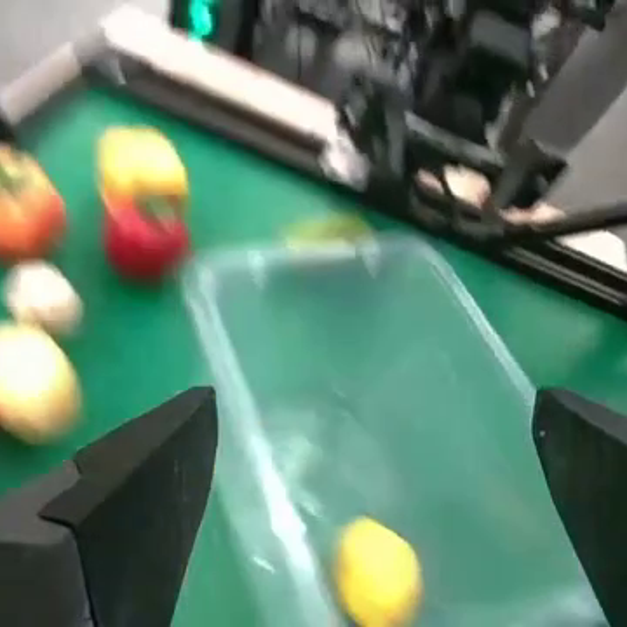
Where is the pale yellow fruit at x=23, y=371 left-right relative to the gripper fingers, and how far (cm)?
From here, 21 cm to the left.

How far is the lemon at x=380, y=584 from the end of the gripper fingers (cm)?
Around 29 cm, I'd say.

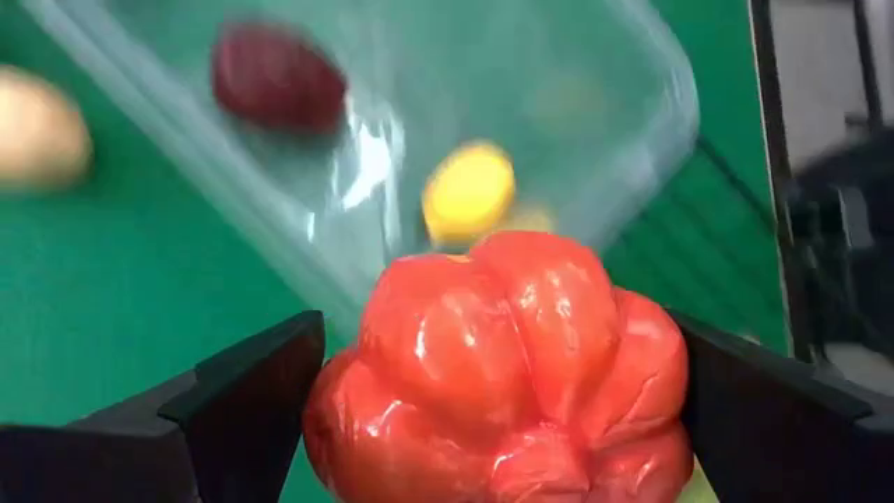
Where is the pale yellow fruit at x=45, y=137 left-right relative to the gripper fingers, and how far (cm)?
From here, 22 cm to the left.

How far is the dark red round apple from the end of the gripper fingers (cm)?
Around 21 cm, I'd say.

